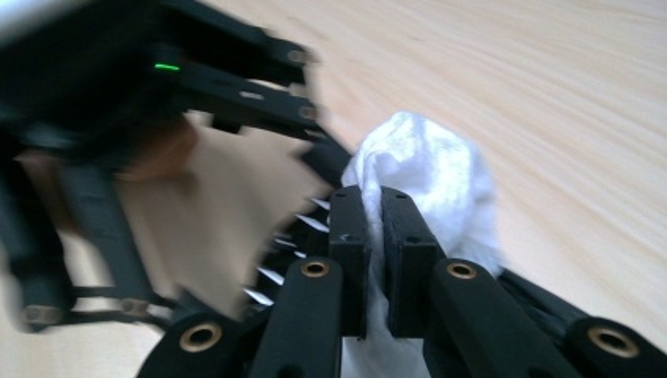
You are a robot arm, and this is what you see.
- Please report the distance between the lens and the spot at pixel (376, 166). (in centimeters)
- The spot at pixel (376, 166) sits about 9.9 centimeters away.
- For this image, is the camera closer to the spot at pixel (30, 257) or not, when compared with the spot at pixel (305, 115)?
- yes
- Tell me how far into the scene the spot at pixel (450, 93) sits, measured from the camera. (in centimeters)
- It's roughly 23.7 centimeters from the lens.
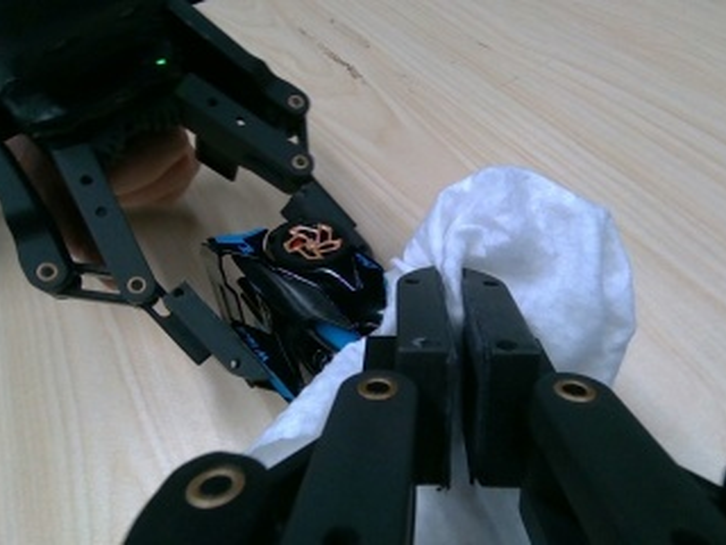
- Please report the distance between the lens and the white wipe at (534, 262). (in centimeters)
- The white wipe at (534, 262) sits about 9.1 centimeters away.
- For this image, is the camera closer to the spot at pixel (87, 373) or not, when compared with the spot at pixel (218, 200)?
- yes
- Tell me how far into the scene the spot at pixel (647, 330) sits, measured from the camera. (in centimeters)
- It's roughly 17.7 centimeters from the lens.
